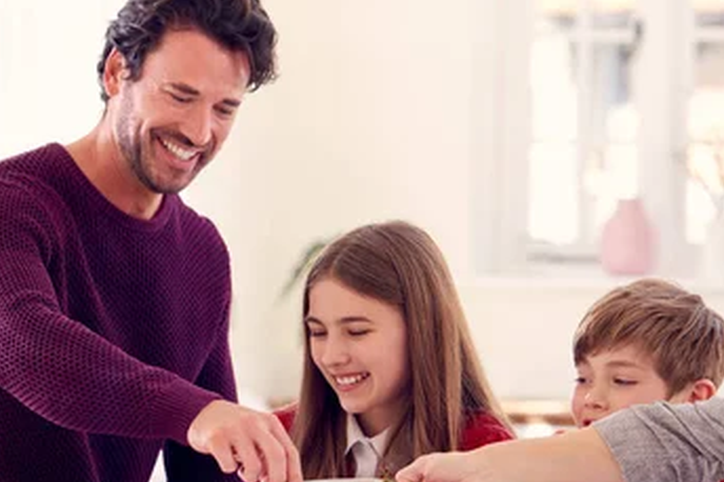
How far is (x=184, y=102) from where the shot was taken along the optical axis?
2.75m

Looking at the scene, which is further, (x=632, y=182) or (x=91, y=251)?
(x=632, y=182)

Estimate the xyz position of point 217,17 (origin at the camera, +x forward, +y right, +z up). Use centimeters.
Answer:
(275, -19, 30)

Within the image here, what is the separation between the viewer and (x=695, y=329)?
2.96 meters

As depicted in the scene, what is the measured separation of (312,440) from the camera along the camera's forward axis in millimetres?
2899

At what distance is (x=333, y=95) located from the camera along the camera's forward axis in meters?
7.04

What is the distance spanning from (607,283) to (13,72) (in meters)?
2.50

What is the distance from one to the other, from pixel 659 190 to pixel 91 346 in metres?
4.78

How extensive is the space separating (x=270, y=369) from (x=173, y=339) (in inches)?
158

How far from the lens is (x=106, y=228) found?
2.79 metres

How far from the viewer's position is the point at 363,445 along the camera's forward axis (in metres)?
2.86

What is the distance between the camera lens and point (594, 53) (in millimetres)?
7063

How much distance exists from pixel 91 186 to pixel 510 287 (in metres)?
4.19

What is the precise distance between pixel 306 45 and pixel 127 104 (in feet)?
14.2

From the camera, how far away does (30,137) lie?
5098 mm

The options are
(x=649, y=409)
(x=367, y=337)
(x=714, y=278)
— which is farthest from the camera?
(x=714, y=278)

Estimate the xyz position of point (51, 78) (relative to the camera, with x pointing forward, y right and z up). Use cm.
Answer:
(521, -80, 42)

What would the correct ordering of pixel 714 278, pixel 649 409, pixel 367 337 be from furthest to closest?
pixel 714 278, pixel 367 337, pixel 649 409

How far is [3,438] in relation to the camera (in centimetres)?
267

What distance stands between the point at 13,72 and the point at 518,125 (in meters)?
2.50

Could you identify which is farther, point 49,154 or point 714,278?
point 714,278

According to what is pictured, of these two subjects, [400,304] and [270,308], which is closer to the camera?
[400,304]

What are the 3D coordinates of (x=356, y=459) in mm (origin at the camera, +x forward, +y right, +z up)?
(2869, -7, -309)
